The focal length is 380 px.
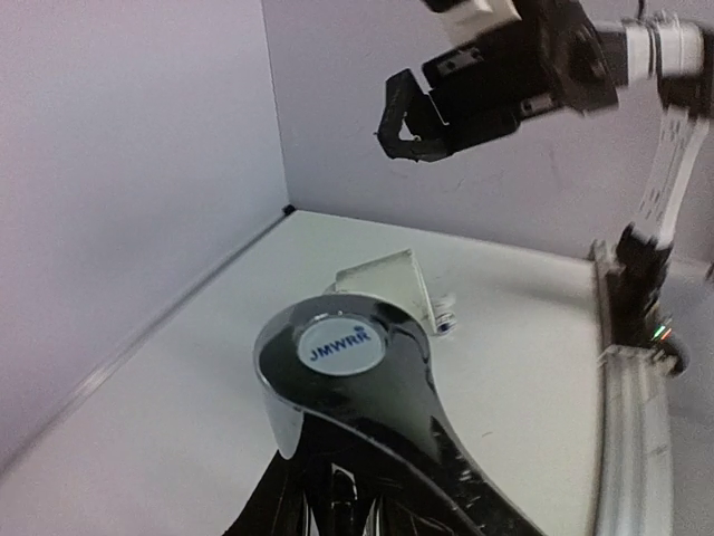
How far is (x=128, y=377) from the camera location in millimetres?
511

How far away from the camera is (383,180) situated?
0.838 metres

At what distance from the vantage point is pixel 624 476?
0.308 m

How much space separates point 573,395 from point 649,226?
0.268 meters

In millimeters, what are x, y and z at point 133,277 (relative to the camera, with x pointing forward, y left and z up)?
(604, 382, -28)

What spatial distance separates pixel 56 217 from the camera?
0.450m

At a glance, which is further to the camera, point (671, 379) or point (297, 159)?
point (297, 159)

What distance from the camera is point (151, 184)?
0.602m

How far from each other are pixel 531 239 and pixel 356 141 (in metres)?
0.436

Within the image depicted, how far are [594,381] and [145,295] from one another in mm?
756

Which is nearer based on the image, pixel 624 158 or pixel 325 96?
pixel 624 158

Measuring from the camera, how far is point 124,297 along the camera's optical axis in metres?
0.593

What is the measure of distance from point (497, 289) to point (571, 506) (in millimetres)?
392

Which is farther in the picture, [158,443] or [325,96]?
[325,96]

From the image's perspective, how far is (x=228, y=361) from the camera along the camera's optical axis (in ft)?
1.769

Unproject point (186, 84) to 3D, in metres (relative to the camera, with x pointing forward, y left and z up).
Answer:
(0.612, 0.299, 0.329)

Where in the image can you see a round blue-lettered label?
(340, 345)

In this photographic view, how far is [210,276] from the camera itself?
0.753 m
